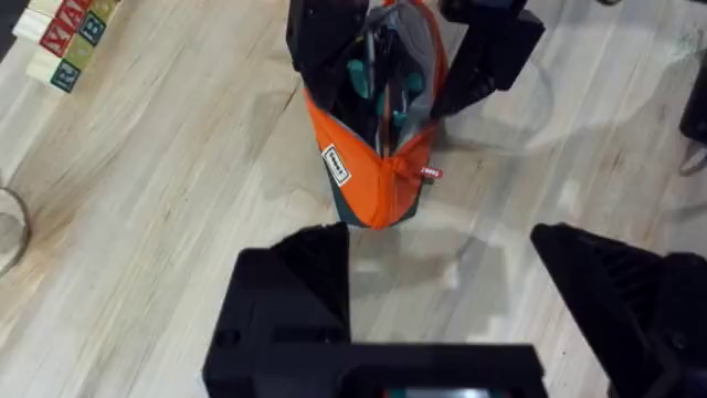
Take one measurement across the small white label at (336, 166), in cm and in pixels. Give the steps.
Actual size ≈ 3.5 cm
Endpoints: (326, 149), (345, 182)
Size in pixels = √((345 − 326)² + (182 − 149)²) = 38 px
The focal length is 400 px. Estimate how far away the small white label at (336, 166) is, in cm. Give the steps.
Distance = focal length × actual size ÷ size in pixels = 400 × 3.5 ÷ 38 = 36.8 cm
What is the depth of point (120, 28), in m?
0.456
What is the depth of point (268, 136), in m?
0.428
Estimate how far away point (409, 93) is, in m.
0.395
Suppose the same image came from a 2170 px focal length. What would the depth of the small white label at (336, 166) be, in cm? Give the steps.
Distance = focal length × actual size ÷ size in pixels = 2170 × 3.5 ÷ 38 = 199.9 cm
